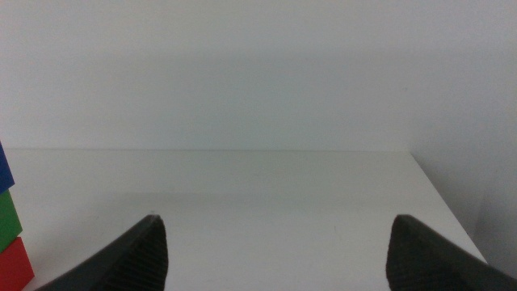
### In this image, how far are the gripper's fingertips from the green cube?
approx. 34.8 cm

